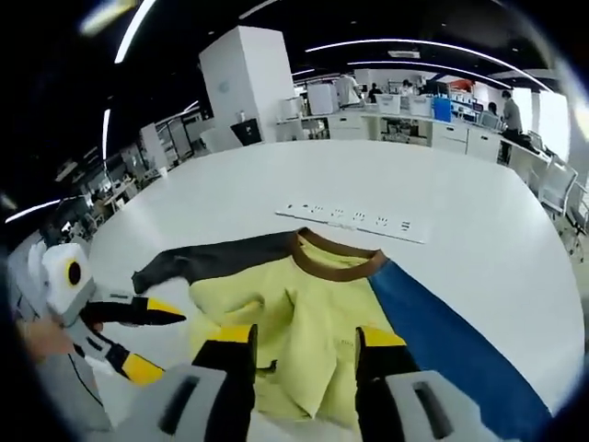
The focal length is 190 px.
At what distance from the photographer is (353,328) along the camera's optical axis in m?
0.188

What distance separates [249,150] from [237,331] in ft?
3.681

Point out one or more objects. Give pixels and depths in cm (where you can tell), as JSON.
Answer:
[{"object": "table", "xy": [479, 212]}, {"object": "white pillar", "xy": [239, 83], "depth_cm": 196.0}, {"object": "white power strip", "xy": [353, 221], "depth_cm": 33.3}]

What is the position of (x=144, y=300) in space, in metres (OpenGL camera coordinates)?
(-0.189, -0.076, -0.163)

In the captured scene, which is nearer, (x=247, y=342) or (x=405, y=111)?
(x=247, y=342)

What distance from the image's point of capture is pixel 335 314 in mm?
206

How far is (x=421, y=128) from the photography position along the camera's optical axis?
3.166 metres

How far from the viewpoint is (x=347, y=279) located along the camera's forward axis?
240mm

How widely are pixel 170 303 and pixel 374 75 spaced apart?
6.940 metres

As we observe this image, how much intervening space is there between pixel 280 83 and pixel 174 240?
118.38 inches

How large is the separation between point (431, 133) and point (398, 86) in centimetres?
455.3

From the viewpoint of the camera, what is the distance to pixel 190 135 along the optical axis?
502.4 centimetres

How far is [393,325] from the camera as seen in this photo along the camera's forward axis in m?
0.178

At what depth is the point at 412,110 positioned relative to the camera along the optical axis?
4.861 feet

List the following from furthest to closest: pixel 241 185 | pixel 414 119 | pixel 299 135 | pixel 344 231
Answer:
pixel 299 135, pixel 414 119, pixel 241 185, pixel 344 231

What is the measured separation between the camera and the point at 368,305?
206 millimetres

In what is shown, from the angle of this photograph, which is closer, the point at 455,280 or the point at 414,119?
the point at 455,280

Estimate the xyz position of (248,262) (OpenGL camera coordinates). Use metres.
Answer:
(-0.087, -0.042, -0.298)
